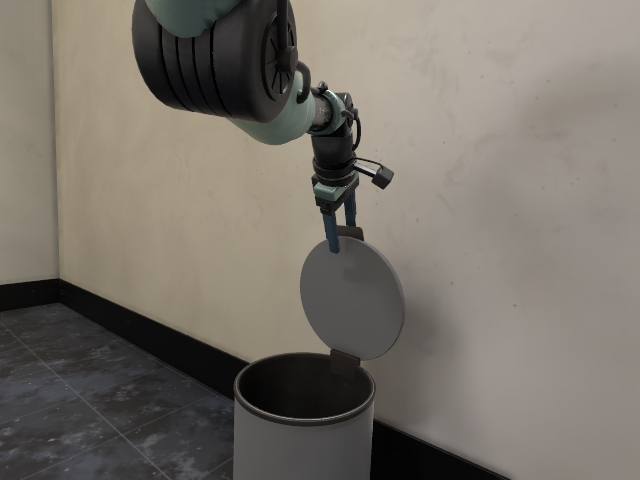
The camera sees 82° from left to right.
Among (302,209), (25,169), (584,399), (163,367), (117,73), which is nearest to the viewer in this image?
(584,399)

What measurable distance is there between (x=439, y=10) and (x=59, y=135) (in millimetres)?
2208

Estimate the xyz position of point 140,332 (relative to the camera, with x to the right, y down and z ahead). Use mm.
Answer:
(-778, 401, 1593)

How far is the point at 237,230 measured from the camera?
1.167 meters

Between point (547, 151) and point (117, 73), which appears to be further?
point (117, 73)

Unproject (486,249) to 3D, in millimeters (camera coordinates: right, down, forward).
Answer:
(321, 18, 708)

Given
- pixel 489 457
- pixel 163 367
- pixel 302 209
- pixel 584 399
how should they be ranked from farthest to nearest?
1. pixel 163 367
2. pixel 302 209
3. pixel 489 457
4. pixel 584 399

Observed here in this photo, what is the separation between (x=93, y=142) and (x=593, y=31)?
1.989 m

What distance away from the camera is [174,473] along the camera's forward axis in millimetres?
882

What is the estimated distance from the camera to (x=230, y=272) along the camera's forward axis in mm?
1200

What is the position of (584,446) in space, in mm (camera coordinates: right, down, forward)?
(451, 352, 627)

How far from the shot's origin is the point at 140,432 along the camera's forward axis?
1.031 meters

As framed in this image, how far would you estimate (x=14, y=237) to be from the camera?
2.038m

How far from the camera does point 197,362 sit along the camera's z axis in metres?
1.331

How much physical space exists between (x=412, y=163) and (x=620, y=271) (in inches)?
16.09

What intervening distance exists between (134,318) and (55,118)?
4.489 feet

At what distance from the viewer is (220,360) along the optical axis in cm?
124.4

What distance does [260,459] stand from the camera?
55.4 cm

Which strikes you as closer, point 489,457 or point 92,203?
point 489,457

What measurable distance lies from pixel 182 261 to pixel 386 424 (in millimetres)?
914

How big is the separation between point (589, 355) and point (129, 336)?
66.77 inches

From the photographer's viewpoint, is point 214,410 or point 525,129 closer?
point 525,129

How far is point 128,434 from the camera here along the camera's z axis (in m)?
1.020
